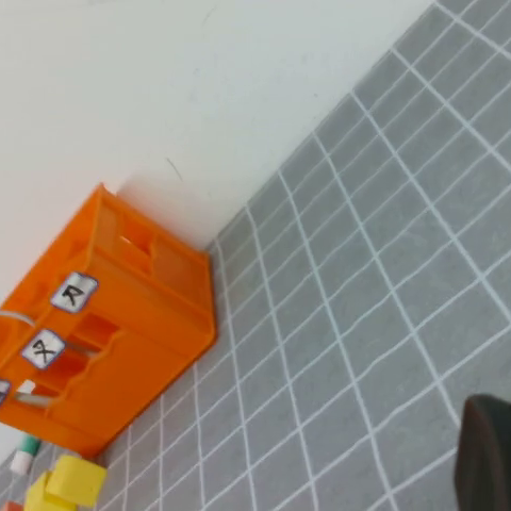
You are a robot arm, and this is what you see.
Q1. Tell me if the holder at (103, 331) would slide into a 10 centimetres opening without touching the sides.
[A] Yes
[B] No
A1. [B] No

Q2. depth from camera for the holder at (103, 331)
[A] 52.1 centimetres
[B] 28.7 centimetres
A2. [A] 52.1 centimetres

